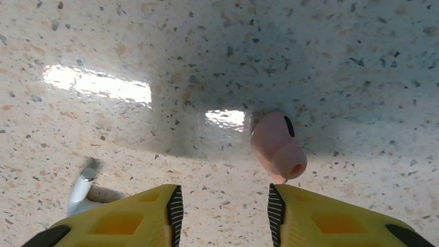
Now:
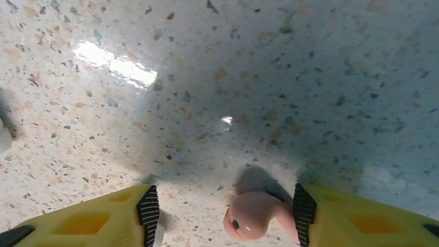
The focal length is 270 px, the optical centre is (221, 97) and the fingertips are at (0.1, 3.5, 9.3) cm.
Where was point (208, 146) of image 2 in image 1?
[132, 119]
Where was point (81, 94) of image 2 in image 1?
[5, 97]
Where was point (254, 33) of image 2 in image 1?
[136, 6]
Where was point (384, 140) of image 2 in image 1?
[279, 79]
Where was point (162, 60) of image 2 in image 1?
[67, 48]
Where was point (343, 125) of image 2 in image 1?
[239, 73]
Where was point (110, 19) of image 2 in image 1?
[7, 19]
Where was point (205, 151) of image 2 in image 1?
[132, 125]
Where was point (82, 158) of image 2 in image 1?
[26, 158]
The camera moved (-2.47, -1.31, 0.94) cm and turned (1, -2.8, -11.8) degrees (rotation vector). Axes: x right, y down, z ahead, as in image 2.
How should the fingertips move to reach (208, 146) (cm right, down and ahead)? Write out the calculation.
In image 1: (132, 119)
Lens distortion: small
Without the rotation = (132, 119) rotated by (-1, 2.8, 11.8) degrees = (143, 106)
Shift in x = 143 − 208 = -65 px
Pixels from centre = 143 − 221 = -78 px
Depth = (focal length × move right − pixels from centre × move ahead) / shift = (270 × (-2.47) − (-78) × 0.94) / (-65) = (-666.9 − (-73.32)) / (-65) = -593.58 / (-65) = 9.1 cm
Right of the camera = (x − centre x) × depth / focal length = (208 − 221) × 9.1 / 270 = -0.4 cm
Down from the camera = (y − centre y) × depth / focal length = (146 − 97) × 9.1 / 270 = 1.7 cm
From the fingertips = (right, down, depth) − fingertips = (-0.4, 1.7, 9.1) − (0.1, 3.5, 9.3) = (-0.5, -1.8, -0.2) cm
Between the fingers? maybe
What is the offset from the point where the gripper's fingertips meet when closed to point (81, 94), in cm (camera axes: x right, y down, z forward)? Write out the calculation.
In image 1: (5, 97)
Lens distortion: small
Without the rotation = (5, 97) rotated by (-1, 2.8, 11.8) degrees = (30, 60)
Shift in x = 30 − 81 = -51 px
Pixels from centre = 30 − 221 = -191 px
Depth = (focal length × move right − pixels from centre × move ahead) / shift = (270 × (-2.47) − (-191) × 0.94) / (-51) = (-666.9 − (-179.54)) / (-51) = -487.36 / (-51) = 9.6 cm
Right of the camera = (x − centre x) × depth / focal length = (81 − 221) × 9.6 / 270 = -5.0 cm
Down from the camera = (y − centre y) × depth / focal length = (94 − 97) × 9.6 / 270 = -0.1 cm
From the fingertips = (right, down, depth) − fingertips = (-5.0, -0.1, 9.6) − (0.1, 3.5, 9.3) = (-5.1, -3.6, 0.3) cm
Between the fingers? no
